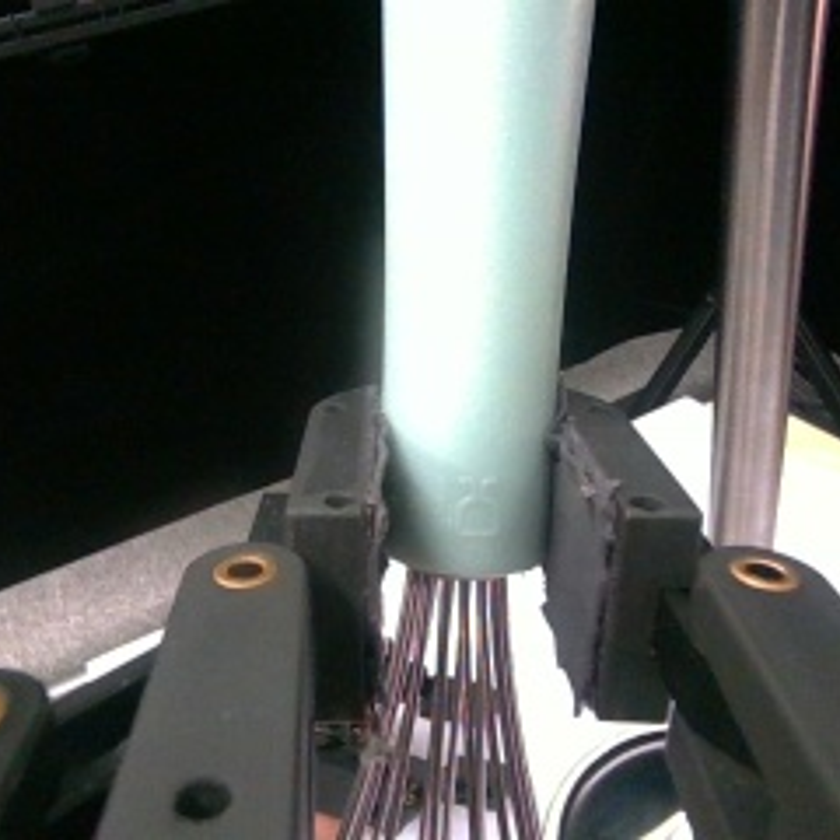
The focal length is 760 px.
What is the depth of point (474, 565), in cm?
9.8
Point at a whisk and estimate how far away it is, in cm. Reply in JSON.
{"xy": [484, 57], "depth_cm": 8.3}
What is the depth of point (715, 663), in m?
0.067
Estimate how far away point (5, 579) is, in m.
1.305
